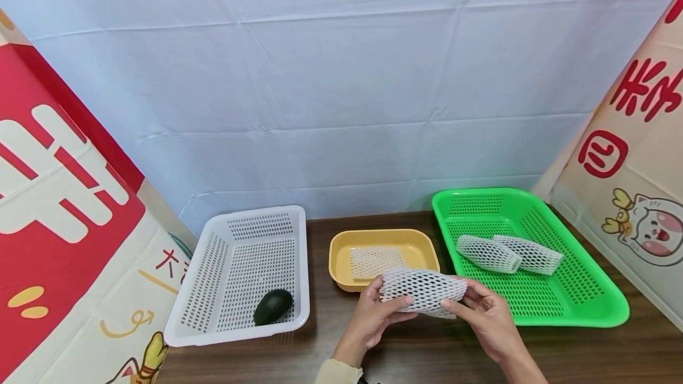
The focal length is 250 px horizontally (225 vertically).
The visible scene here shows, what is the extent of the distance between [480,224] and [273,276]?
588mm

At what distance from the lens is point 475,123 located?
1.843 feet

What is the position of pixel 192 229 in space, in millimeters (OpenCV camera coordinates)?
(-399, 118, 711)

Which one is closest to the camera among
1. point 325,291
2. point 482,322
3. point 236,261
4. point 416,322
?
point 482,322

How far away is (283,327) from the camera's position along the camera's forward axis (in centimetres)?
46.5

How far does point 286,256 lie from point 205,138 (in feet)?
1.268

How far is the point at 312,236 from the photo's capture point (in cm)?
76.2

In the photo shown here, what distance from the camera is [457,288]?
39.4 centimetres

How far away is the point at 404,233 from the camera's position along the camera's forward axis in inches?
26.21

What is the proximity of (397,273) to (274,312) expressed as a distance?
0.288 meters

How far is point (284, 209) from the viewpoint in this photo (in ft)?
2.345

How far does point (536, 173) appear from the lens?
0.688 m

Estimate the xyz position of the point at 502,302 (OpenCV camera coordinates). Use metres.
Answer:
(0.248, 0.183, 0.379)

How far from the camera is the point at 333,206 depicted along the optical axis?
29.79 inches

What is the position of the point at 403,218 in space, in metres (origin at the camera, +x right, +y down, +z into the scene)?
(0.214, 0.093, 0.805)

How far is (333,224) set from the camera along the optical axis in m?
0.821

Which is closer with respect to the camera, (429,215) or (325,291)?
(325,291)

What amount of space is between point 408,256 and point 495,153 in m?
0.357

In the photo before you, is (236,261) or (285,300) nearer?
(285,300)

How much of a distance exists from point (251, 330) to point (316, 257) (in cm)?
25.1

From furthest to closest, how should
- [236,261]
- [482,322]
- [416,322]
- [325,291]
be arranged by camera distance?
[236,261], [325,291], [416,322], [482,322]

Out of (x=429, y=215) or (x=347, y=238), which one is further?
(x=429, y=215)

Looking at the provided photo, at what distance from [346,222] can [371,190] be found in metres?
0.174
